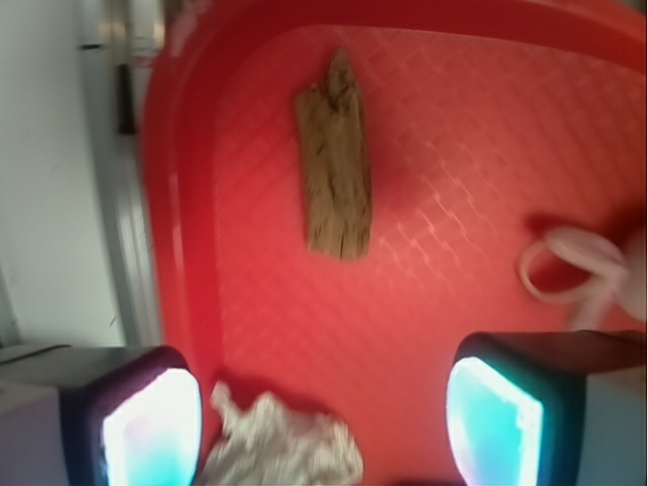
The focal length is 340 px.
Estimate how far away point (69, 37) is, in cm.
10.8
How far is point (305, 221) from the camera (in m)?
0.128
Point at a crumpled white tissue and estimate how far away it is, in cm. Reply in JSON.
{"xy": [284, 446], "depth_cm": 14.1}
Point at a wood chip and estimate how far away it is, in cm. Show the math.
Pixel: (334, 160)
Edge pixels: (326, 72), (344, 260)
Span in pixels = sqrt((344 - 326)**2 + (260 - 72)**2) = 189 px
Real span ~ 6.5 cm
Distance = focal length * real span / span in pixels = 340 * 6.5 / 189 = 11.7 cm
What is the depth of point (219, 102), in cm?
11.5
